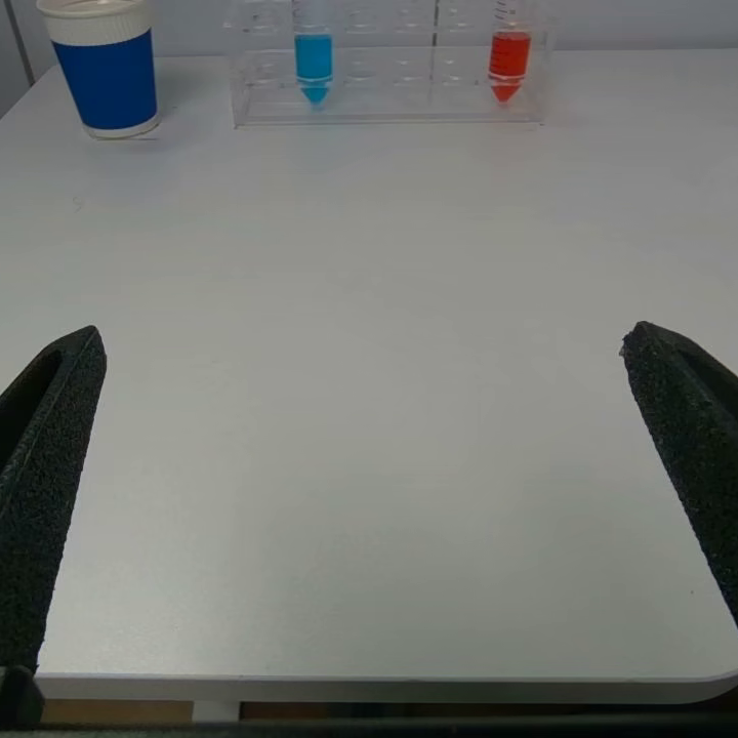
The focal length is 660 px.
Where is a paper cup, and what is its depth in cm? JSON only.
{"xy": [101, 37], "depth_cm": 46.6}
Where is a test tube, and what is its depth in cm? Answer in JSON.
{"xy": [311, 59], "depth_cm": 50.7}
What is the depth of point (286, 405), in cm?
30.2
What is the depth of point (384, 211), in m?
0.426
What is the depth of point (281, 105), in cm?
54.0
